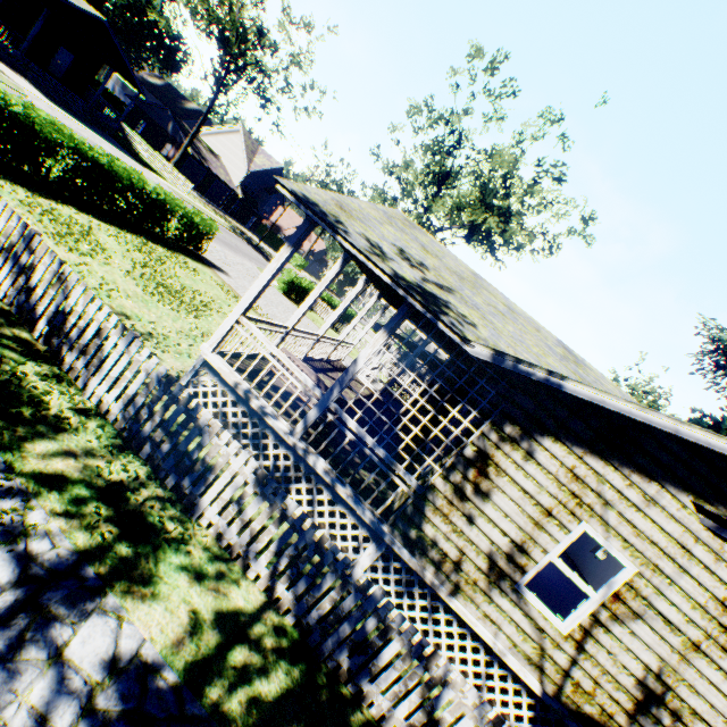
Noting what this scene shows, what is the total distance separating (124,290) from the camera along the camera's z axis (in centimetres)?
950

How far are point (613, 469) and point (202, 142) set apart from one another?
59994 millimetres

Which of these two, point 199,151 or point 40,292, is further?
point 199,151

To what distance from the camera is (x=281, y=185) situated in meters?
6.42

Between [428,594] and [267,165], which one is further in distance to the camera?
[267,165]

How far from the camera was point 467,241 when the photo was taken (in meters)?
32.7

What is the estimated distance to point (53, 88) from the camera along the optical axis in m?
26.0

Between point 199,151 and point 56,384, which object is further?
point 199,151

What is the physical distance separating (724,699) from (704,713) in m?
0.37

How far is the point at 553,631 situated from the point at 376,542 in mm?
3163

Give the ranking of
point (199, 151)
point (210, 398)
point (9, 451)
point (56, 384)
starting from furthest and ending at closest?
point (199, 151), point (210, 398), point (56, 384), point (9, 451)

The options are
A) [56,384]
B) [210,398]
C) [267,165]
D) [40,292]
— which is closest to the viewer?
[56,384]

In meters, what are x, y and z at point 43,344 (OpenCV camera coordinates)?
(-5.02, -0.29, 5.71)

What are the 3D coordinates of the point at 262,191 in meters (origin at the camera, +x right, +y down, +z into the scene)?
(-16.20, -27.74, 58.59)

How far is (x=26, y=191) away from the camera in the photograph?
10047 mm

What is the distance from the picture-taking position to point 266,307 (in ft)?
67.1

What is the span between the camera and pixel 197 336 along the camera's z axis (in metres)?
10.3

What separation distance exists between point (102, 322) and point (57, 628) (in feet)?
12.9

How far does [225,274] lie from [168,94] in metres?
83.4

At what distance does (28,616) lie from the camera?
10.2ft

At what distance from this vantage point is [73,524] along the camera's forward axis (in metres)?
3.98

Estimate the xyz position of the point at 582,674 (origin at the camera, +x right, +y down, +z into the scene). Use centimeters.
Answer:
(353, 501, 587)

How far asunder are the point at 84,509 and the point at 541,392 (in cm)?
654
